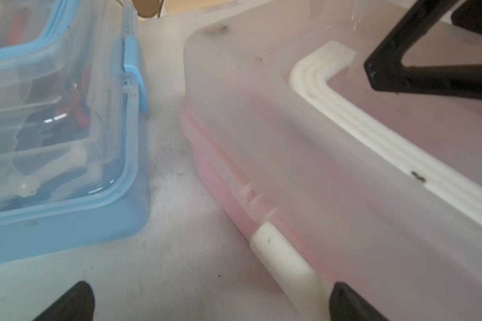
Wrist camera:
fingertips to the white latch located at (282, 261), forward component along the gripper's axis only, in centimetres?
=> roughly 2.1 cm
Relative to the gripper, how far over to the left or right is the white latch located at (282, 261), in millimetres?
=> 34 mm to the right
